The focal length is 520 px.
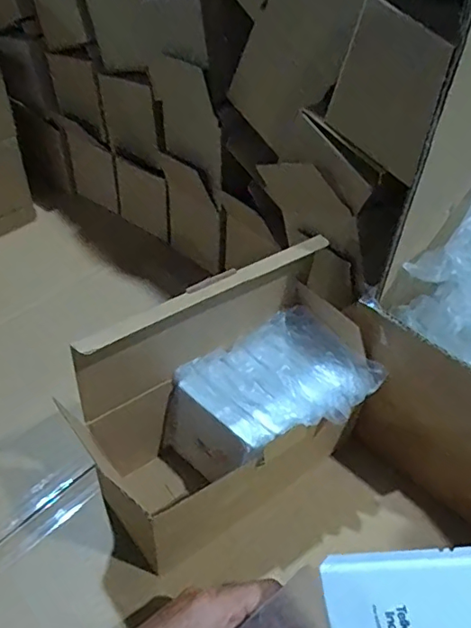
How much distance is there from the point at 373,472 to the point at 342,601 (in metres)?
0.19

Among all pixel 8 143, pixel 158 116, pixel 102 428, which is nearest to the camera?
pixel 102 428

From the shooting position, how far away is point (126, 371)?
370 millimetres

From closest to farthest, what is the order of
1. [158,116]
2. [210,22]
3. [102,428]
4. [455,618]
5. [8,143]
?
[455,618]
[102,428]
[210,22]
[158,116]
[8,143]

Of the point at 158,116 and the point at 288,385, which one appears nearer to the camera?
the point at 288,385

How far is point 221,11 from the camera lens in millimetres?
481

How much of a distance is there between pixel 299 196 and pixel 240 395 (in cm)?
22.8

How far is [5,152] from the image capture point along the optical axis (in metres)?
0.69

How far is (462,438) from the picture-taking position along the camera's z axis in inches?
15.81

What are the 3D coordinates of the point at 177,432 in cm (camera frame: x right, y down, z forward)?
(-5.0, 10.3, 44.7)

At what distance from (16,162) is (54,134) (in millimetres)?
66

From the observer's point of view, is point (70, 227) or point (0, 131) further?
point (70, 227)

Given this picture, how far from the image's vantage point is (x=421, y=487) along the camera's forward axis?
44.2cm

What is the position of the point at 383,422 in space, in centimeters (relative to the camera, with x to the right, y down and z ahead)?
(12.4, 9.2, 44.4)

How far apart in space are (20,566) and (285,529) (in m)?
0.21

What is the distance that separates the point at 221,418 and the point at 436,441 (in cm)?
17.3

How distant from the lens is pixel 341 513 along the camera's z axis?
44.1 centimetres

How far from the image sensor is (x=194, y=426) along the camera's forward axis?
1.461 ft

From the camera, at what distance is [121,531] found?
0.42m

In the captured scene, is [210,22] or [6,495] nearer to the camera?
[6,495]

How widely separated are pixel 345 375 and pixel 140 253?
340 mm

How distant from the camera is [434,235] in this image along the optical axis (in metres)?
0.41

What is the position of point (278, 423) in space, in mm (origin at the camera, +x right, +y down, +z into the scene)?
(32, 81, 388)
